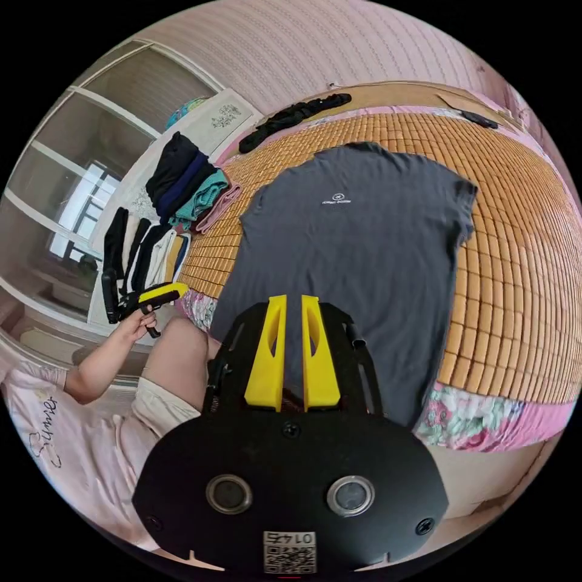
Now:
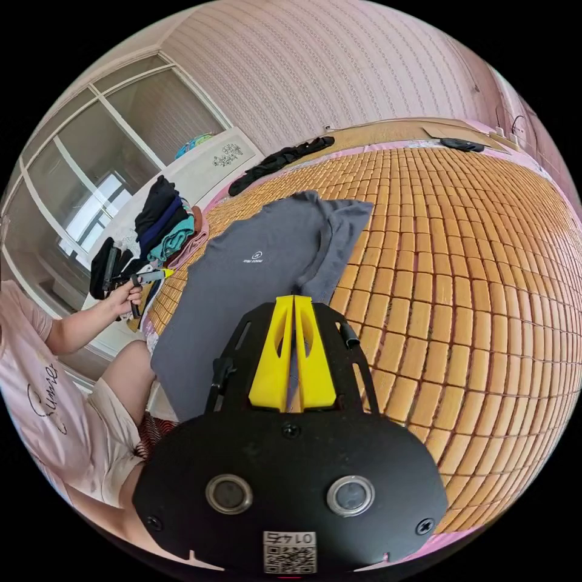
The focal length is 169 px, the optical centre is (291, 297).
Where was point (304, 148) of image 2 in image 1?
[318, 103]
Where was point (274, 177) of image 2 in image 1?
[298, 130]
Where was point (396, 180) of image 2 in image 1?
[442, 145]
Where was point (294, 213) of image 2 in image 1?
[360, 160]
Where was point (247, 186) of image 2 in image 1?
[261, 141]
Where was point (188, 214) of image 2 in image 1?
[216, 168]
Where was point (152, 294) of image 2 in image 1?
[180, 263]
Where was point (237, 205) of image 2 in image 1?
[264, 158]
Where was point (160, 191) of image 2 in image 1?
[179, 147]
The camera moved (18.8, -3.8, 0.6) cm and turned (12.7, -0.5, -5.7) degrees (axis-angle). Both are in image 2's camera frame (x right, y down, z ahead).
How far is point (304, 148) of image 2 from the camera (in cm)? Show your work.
Match in image 1: (318, 103)
Lens distortion: too large to triangulate
Depth by eye ≈ 75.9 cm
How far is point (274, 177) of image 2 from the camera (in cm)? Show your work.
Match in image 1: (298, 130)
Lens distortion: too large to triangulate
Depth by eye ≈ 70.6 cm
